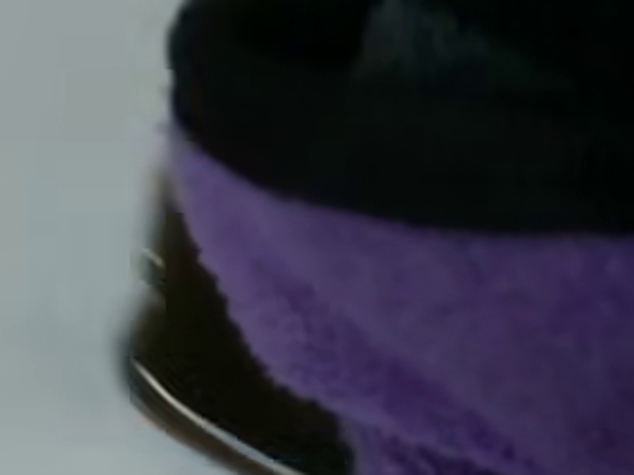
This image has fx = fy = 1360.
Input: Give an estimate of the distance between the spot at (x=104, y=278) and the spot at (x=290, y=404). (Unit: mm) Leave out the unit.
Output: 23
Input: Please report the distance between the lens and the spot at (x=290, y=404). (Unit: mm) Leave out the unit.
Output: 136
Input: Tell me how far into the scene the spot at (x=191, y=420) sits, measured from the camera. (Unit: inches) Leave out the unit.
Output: 5.4
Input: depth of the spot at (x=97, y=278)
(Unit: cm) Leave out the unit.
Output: 13.8
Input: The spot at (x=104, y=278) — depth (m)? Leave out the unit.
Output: 0.138
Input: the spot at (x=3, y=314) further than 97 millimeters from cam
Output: yes
